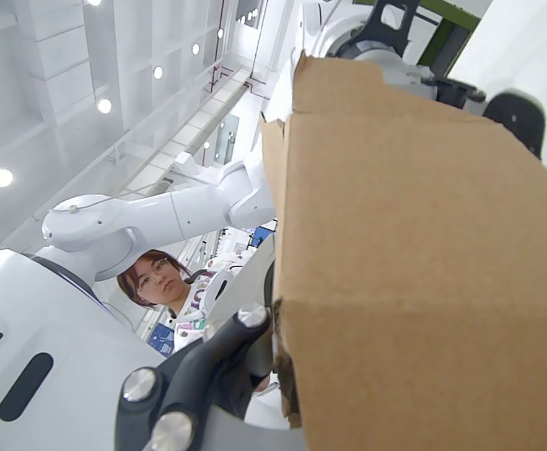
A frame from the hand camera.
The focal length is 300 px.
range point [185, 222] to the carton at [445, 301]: 0.519 m.
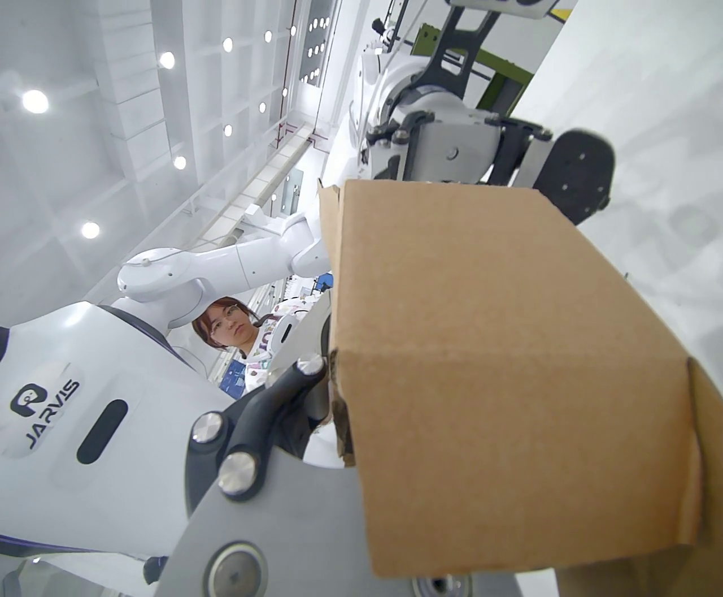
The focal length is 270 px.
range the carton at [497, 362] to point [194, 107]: 5.428 m.
